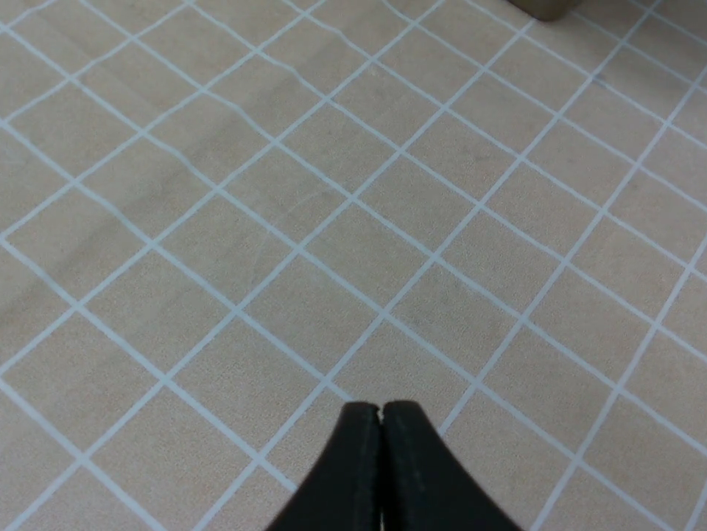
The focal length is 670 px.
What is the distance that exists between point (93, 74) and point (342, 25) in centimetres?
13.3

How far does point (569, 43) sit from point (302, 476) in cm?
28.8

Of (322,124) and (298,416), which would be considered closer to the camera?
(298,416)

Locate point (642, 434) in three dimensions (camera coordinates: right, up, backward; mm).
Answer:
(119, -69, -273)

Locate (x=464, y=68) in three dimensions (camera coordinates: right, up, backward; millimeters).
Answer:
(60, 107, -366)

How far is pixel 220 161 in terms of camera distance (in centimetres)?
31.4

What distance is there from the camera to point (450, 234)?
1.019 ft

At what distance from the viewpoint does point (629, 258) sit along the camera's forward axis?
317 mm

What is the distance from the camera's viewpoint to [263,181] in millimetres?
311

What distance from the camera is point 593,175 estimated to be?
1.116 feet

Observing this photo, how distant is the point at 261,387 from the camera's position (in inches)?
10.32

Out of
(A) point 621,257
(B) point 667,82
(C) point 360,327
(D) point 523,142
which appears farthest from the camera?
(B) point 667,82

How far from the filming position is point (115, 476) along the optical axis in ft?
0.784

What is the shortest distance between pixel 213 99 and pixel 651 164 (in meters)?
0.226

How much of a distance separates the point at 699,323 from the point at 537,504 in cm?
11.9

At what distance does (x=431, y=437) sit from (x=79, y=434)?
0.615 feet

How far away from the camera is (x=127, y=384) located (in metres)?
0.256

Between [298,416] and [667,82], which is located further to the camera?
[667,82]

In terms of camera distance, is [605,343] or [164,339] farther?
[605,343]

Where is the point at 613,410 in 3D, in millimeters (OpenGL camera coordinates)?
(108, -60, -277)

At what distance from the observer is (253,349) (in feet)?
0.885

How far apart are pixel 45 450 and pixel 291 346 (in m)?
0.097

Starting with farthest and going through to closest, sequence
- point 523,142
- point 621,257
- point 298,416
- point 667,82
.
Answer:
point 667,82 > point 523,142 > point 621,257 > point 298,416
